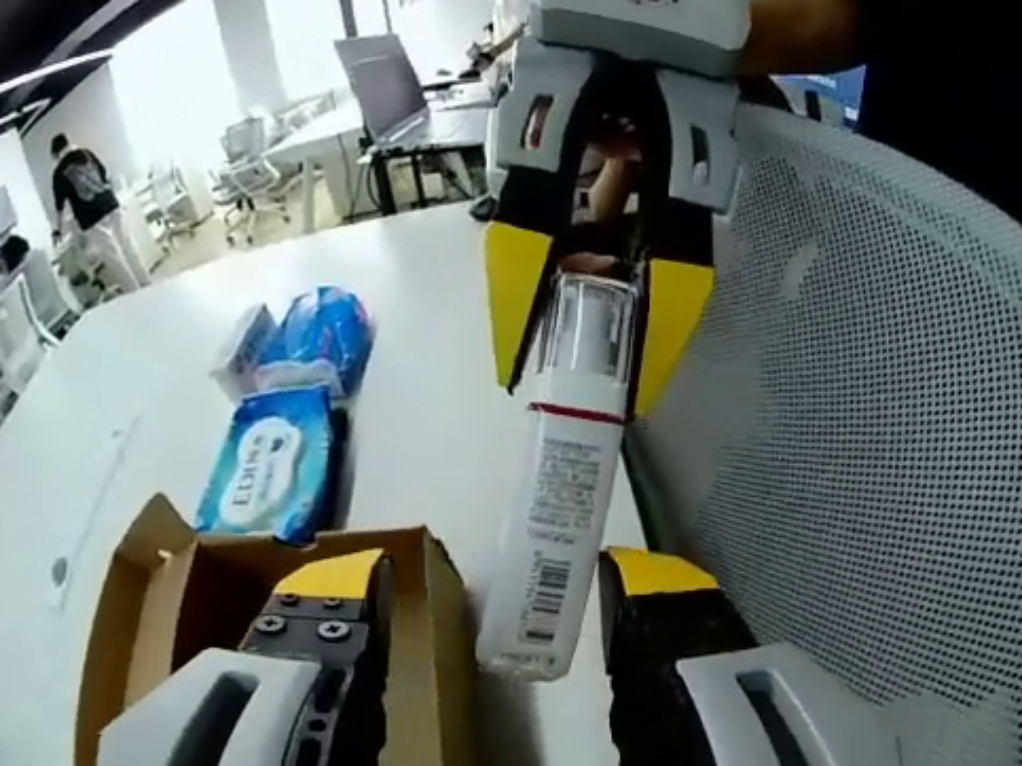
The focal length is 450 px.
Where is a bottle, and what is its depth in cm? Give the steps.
Location: (578, 405)
Opposite edges: (524, 470), (609, 487)
Apparent size = sqrt((609 - 524)**2 + (487 - 470)**2) = 87 px
Real size ~ 2.4 cm
Depth = focal length * real size / apparent size = 450 * 2.4 / 87 = 12.4 cm
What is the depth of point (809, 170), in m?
0.192
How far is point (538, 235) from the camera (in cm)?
12.9
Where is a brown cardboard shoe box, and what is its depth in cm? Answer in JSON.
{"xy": [183, 593], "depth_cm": 18.3}
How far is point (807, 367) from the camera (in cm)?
19.8
